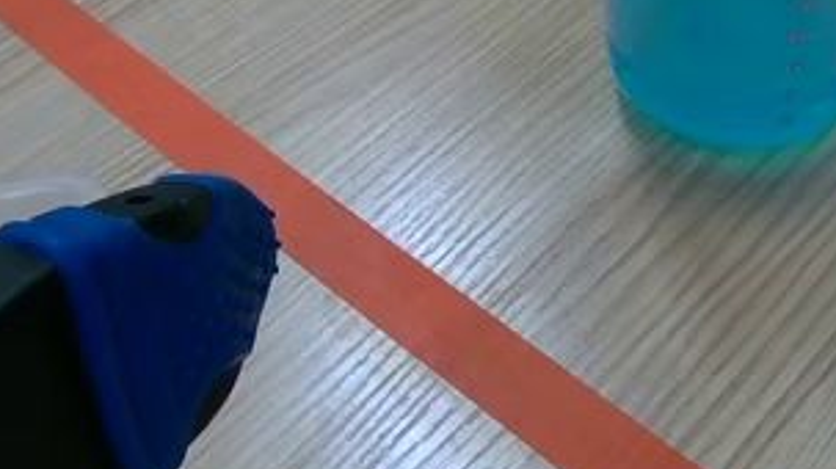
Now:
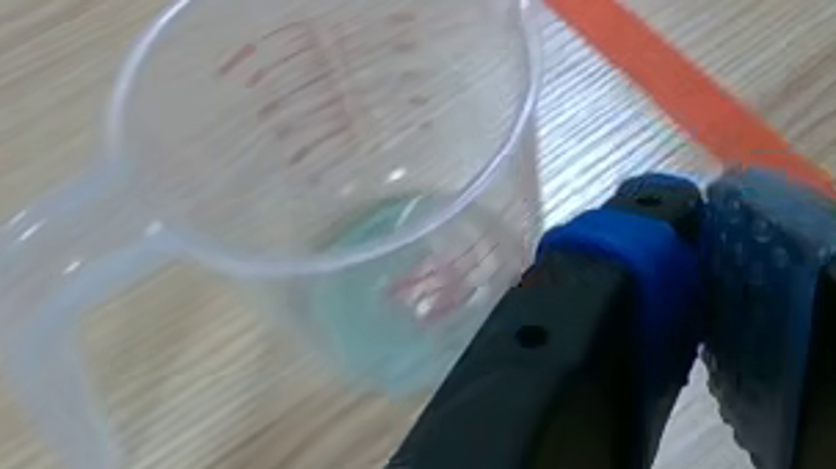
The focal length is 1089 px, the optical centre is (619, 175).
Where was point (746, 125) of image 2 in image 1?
[481, 326]
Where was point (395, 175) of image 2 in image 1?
out of view
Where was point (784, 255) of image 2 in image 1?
on the gripper
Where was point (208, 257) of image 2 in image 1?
out of view
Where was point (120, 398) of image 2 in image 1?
out of view
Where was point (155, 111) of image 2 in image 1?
out of view
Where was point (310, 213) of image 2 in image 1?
out of view
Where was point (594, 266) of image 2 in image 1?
on the gripper
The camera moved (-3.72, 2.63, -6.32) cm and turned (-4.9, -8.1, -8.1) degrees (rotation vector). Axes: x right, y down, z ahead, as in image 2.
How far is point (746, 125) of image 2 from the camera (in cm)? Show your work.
Match in image 1: (481, 326)
Lens distortion: small
Corrected for the turn = (481, 326) rotated by (4.9, 8.1, 8.1) degrees = (623, 221)
Shift in x = 623 - 746 = -123 px
Pixels from centre = 623 - 619 = 4 px
Depth = (focal length * move right - pixels from centre * move ahead) / shift = (1089 * (-3.72) - 4 * (-6.32)) / (-123) = (-4051.08 - (-25.28)) / (-123) = -4025.8 / (-123) = 32.7 cm
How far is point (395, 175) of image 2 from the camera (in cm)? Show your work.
Match in image 1: out of view, so can't triangulate
Depth: about 31.3 cm
